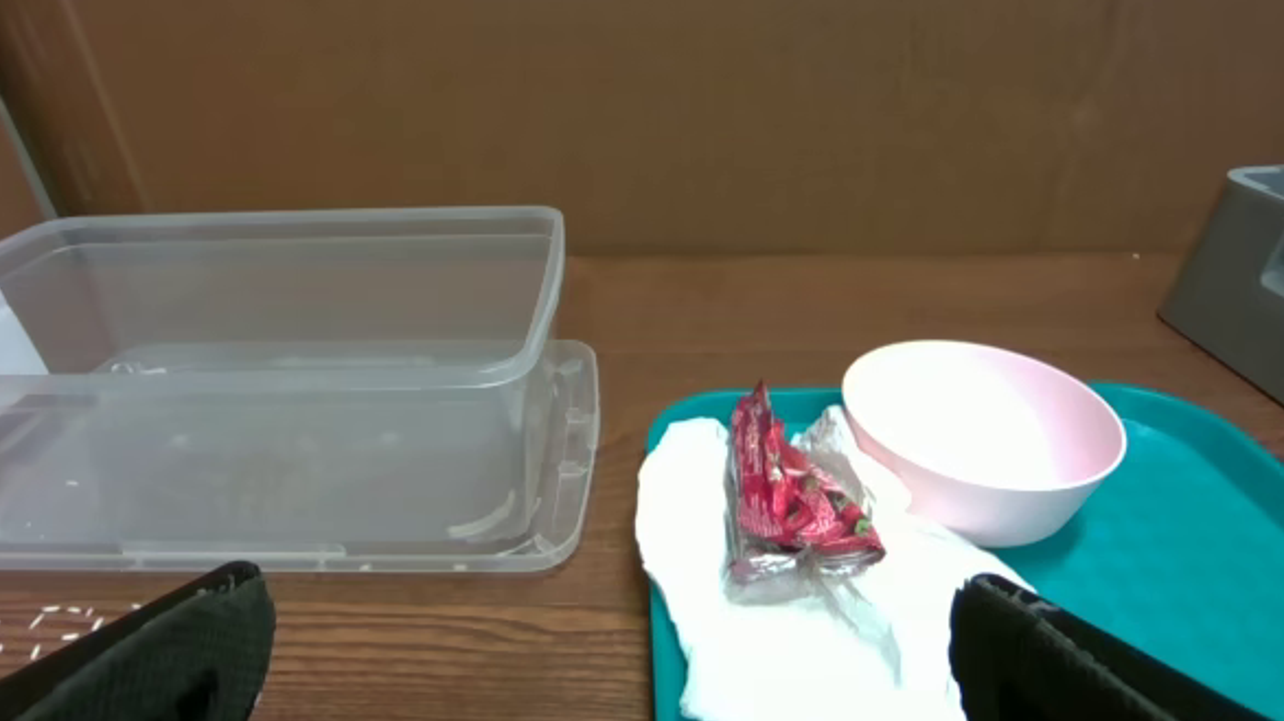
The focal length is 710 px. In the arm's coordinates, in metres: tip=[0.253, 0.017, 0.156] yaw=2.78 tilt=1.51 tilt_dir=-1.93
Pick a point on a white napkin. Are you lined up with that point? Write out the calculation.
White napkin: at (792, 678)
Where the gripper would land if it went straight down: below the picture
Error right in the picture: about 0.060 m
Error up in the picture: about 0.093 m
Picture right, in the arm's axes = (cos(yaw), sin(yaw)) = (cos(2.78), sin(2.78)) = (-0.935, 0.354)
Picture up, in the arm's axes = (-sin(yaw), cos(yaw)) = (-0.354, -0.935)
Move = error right * picture right + error up * picture up = 0.060 * (-0.935, 0.354) + 0.093 * (-0.354, -0.935) = (-0.089, -0.066) m
Target = tip + move = (0.253, 0.017) + (-0.089, -0.066) = (0.164, -0.049) m
Distance to move = sqrt((-0.089)^2 + (-0.066)^2) = 0.111 m
Lined up (within 0.02 m)? 0.111 >= 0.02, so no
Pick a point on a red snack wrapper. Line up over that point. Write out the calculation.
Red snack wrapper: at (800, 524)
Where the gripper would land if it went straight down: below the picture
Error right in the picture: about 0.075 m
Error up in the picture: about 0.157 m
Picture right, in the arm's axes = (cos(yaw), sin(yaw)) = (cos(2.78), sin(2.78)) = (-0.935, 0.354)
Picture up, in the arm's axes = (-sin(yaw), cos(yaw)) = (-0.354, -0.935)
Move = error right * picture right + error up * picture up = 0.075 * (-0.935, 0.354) + 0.157 * (-0.354, -0.935) = (-0.126, -0.120) m
Target = tip + move = (0.253, 0.017) + (-0.126, -0.120) = (0.127, -0.103) m
Distance to move = sqrt((-0.126)^2 + (-0.120)^2) = 0.174 m
Lined up already (within 0.02 m)? 0.174 >= 0.02, so no
